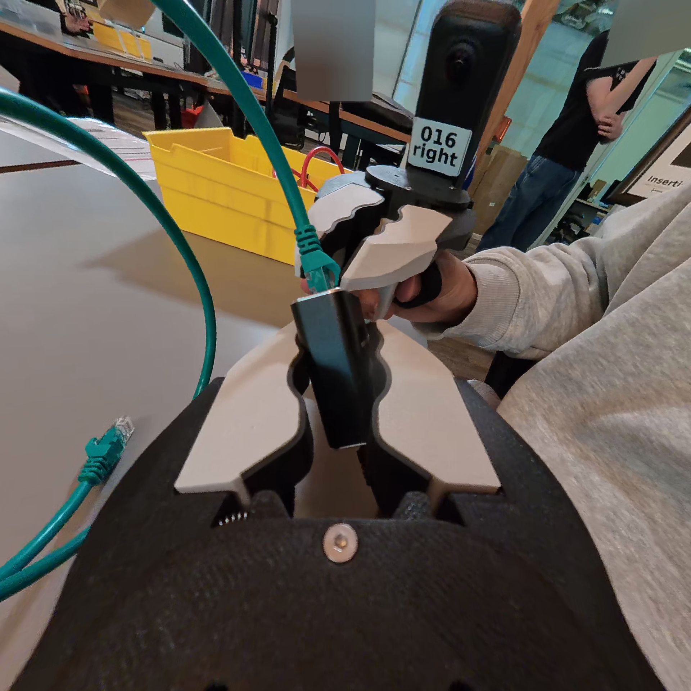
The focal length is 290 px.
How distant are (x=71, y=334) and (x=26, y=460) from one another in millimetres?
105

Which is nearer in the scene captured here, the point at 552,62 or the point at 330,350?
the point at 330,350

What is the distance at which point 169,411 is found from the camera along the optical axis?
7.79 inches

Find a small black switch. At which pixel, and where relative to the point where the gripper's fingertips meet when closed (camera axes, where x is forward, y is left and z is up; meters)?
[336, 374], offset (-0.039, 0.002, -0.020)

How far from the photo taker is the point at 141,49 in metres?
2.074

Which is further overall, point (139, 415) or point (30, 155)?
point (30, 155)

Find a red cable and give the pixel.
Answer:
[305, 168]

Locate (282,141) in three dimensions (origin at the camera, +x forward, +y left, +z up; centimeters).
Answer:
(308.6, 66.9, 216.7)

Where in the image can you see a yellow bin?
(224, 187)

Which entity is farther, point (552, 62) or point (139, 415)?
point (552, 62)

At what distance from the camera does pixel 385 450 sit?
70 mm

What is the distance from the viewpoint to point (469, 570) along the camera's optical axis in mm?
47

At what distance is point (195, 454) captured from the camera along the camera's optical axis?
6.9cm

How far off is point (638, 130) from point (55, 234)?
18.801 ft

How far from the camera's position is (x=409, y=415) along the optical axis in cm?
7.9

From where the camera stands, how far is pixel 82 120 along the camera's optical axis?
0.612m

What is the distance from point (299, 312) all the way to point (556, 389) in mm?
238

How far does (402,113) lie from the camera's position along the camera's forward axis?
138.2 cm

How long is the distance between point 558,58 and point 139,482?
21.458 ft

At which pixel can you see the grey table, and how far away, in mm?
(75,299), 249 mm

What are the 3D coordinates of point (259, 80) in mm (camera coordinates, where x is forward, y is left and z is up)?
(3474, 1029, 3180)
